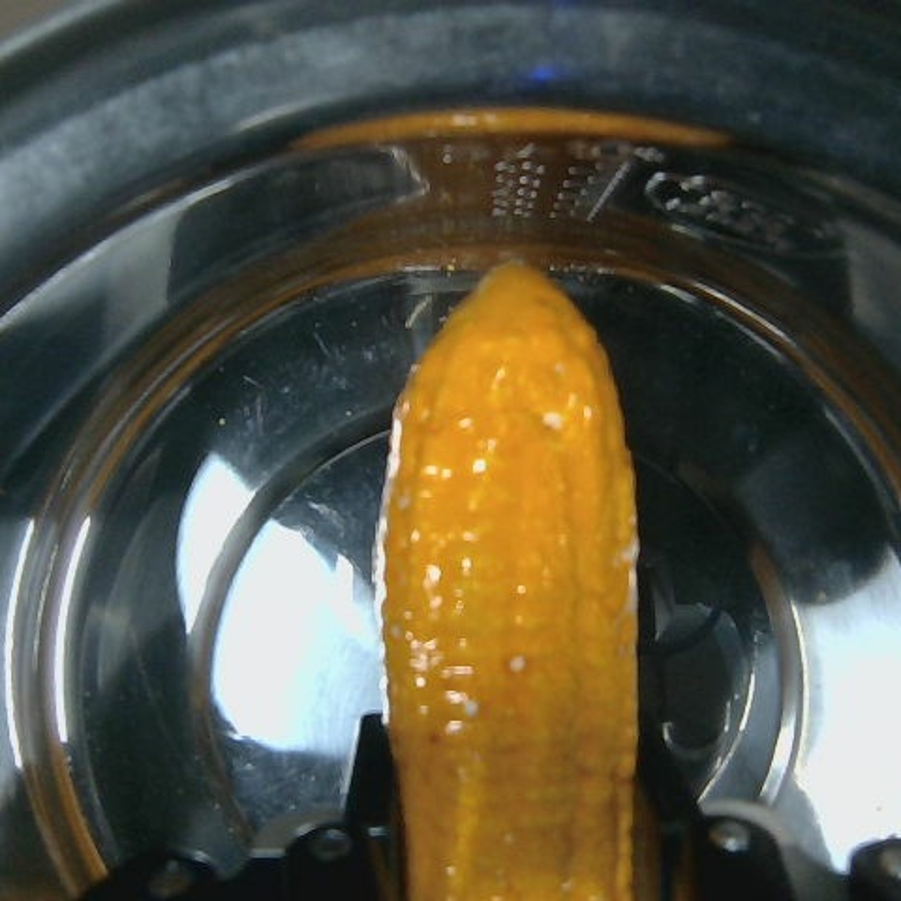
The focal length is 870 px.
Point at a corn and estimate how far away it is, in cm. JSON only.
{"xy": [507, 507], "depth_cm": 12.5}
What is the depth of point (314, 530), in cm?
19.0
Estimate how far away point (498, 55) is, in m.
0.098
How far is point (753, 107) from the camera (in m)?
0.102
